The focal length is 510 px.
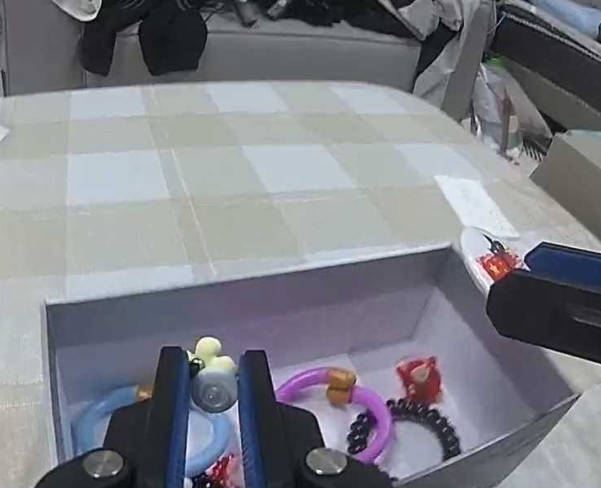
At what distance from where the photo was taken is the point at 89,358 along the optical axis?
17.8 centimetres

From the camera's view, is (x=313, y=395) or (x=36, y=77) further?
(x=36, y=77)

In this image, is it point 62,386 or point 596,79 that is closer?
point 62,386

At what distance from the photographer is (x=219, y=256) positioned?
0.974 feet

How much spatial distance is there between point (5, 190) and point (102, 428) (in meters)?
0.21

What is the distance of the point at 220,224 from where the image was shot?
0.32 metres

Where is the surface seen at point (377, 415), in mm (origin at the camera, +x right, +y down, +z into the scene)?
(34, 71, 203)

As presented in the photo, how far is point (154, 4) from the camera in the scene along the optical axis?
1.07 metres

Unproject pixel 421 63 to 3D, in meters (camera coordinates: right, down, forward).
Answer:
(0.362, -0.509, 1.359)

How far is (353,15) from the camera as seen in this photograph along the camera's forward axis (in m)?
1.32

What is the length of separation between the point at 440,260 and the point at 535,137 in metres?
1.73

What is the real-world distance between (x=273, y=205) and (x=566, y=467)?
0.25 m

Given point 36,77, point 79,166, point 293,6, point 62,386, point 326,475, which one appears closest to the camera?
point 326,475

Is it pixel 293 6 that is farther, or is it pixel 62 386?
pixel 293 6

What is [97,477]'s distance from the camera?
0.230 ft

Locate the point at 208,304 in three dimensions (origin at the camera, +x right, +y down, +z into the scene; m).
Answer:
(-0.035, 0.023, 0.189)

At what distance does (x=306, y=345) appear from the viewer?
0.755 feet

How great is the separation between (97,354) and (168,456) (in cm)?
11.4

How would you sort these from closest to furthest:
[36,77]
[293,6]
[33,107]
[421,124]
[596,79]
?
[33,107] < [421,124] < [36,77] < [293,6] < [596,79]

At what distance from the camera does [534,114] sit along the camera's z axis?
1.71 meters

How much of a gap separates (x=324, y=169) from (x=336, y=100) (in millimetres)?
170

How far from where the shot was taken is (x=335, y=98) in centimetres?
54.9

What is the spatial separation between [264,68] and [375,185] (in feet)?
2.80
